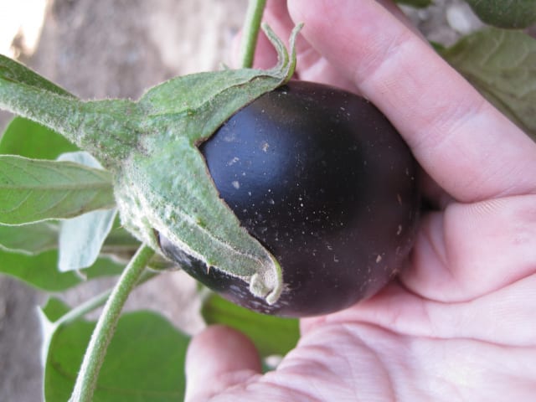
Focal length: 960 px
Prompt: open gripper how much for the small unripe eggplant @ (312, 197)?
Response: ~5.8 cm

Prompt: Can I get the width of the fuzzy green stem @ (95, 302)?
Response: ~0.4 cm

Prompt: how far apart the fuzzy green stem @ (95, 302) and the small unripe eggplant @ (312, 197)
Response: ~10.5 cm

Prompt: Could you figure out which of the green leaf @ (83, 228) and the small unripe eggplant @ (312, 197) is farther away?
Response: The green leaf

